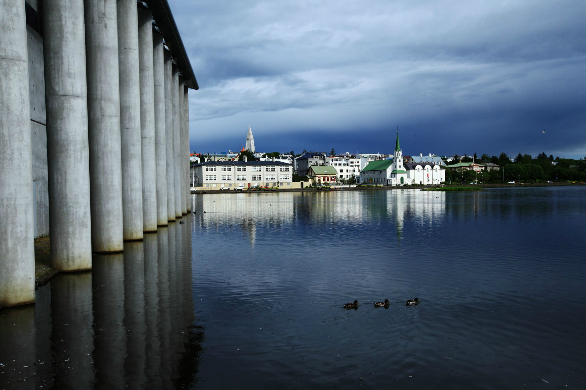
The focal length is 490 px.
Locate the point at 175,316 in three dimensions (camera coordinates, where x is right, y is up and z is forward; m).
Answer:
(-2.77, -2.87, 11.48)

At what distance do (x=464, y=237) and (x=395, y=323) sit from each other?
16.9m

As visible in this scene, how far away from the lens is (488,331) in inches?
403

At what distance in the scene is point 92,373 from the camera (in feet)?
26.5

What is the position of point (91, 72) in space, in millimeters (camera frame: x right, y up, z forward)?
(-8067, 4924, 19422)

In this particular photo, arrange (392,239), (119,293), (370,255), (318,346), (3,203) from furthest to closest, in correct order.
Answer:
1. (392,239)
2. (370,255)
3. (119,293)
4. (3,203)
5. (318,346)

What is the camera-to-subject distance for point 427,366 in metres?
8.38

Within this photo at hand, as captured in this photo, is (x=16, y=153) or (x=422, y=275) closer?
(x=16, y=153)

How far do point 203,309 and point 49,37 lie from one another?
9.98m

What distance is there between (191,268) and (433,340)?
10384mm

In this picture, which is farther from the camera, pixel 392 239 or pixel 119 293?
pixel 392 239

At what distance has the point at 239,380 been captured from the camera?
781cm

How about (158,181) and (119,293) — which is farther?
(158,181)

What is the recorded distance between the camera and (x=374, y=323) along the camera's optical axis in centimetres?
1080

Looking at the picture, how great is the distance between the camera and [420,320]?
1100 cm

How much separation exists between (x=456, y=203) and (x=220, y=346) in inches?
2246

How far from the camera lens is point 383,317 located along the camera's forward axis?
1129 cm

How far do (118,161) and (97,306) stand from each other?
896cm

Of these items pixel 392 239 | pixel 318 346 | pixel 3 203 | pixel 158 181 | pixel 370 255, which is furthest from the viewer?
pixel 158 181

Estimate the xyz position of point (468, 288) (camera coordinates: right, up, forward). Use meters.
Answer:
(5.11, -2.73, 14.10)

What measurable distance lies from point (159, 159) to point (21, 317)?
71.0 ft

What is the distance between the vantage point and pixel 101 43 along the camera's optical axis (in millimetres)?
19297

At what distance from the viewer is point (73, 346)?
9359mm
